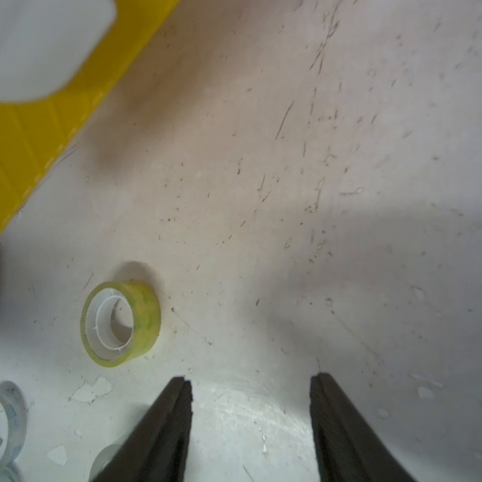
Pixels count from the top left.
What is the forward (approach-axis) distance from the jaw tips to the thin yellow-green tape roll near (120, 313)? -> 6.5 centimeters from the fingertips.
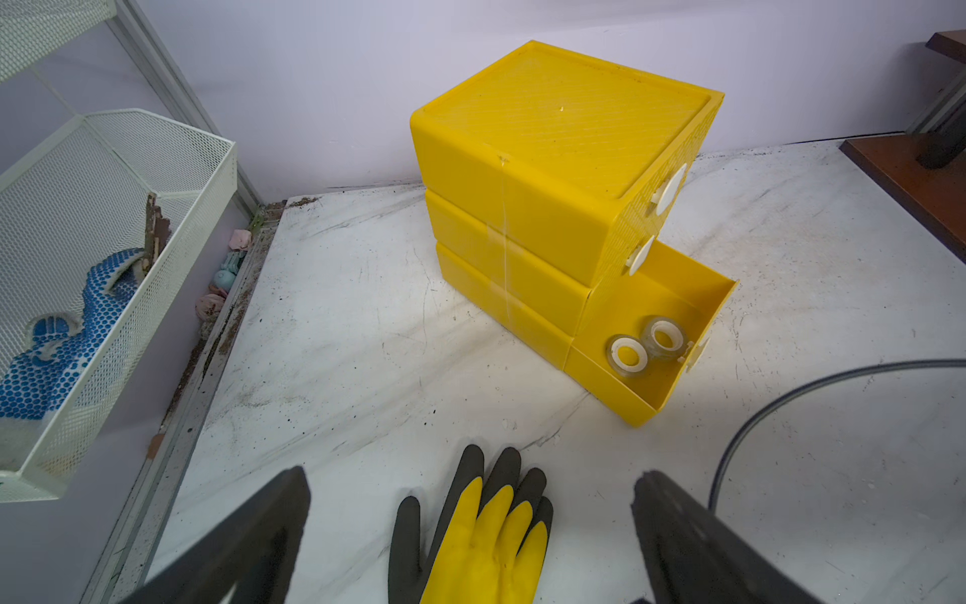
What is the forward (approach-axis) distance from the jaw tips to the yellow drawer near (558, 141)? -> 23.0 centimeters from the fingertips.
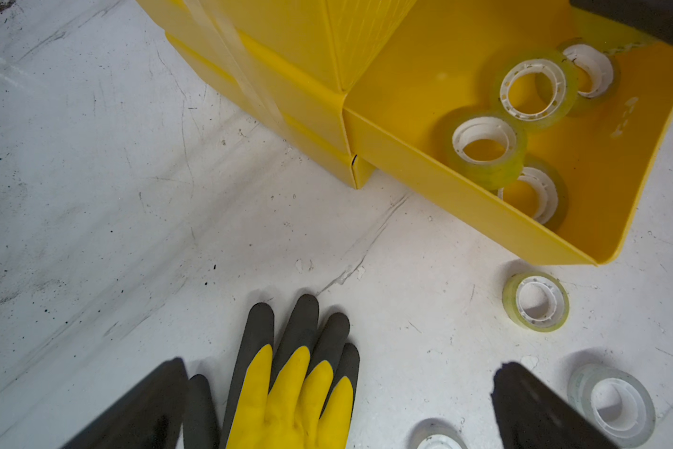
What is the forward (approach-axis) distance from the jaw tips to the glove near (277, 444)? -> 6.9 centimeters from the fingertips.
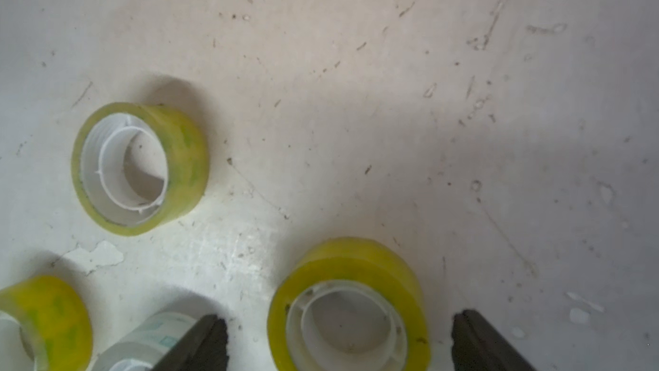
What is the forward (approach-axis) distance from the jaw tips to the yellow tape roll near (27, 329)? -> 1.6 centimeters from the fingertips.
